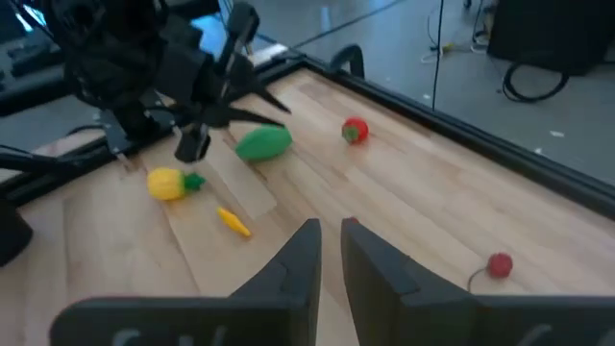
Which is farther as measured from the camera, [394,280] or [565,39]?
[565,39]

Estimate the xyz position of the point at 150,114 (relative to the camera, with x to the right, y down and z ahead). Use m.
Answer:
(-0.292, -0.114, 0.586)

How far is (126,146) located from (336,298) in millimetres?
460

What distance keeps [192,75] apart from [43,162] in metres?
0.38

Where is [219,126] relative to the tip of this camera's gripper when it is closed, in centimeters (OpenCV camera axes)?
(-10.6, -7.3, 23.9)

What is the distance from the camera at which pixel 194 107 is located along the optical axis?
1.098ft

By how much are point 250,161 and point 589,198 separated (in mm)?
430

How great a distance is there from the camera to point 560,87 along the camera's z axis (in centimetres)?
165.7

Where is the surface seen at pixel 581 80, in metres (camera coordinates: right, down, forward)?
(1.656, -0.566, 1.842)

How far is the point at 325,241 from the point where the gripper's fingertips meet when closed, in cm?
26.3

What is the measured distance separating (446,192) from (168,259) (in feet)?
1.17

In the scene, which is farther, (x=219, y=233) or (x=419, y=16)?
(x=419, y=16)

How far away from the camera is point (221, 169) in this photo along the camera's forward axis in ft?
1.62

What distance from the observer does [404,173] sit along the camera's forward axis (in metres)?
0.42

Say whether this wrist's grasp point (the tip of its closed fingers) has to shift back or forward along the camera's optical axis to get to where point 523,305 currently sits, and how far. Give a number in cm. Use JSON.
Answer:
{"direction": "back", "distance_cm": 7.5}

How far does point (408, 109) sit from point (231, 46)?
29.9 cm

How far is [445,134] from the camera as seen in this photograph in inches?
17.97

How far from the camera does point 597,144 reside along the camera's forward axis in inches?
58.24

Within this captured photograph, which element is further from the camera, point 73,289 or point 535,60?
point 535,60

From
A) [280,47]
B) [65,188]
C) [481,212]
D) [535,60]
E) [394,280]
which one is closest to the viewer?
[394,280]

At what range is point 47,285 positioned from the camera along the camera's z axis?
38.9 centimetres

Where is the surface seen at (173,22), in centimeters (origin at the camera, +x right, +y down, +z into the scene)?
(-13.6, -15.7, 31.9)

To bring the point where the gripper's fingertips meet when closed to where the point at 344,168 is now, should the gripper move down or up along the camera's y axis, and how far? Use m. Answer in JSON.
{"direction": "up", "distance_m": 0.028}

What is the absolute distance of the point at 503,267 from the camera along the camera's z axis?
11.45 inches

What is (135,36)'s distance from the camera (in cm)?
30.8

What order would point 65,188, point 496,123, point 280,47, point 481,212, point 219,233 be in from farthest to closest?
point 496,123 > point 280,47 > point 65,188 > point 219,233 > point 481,212

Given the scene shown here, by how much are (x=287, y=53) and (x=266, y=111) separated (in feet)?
0.69
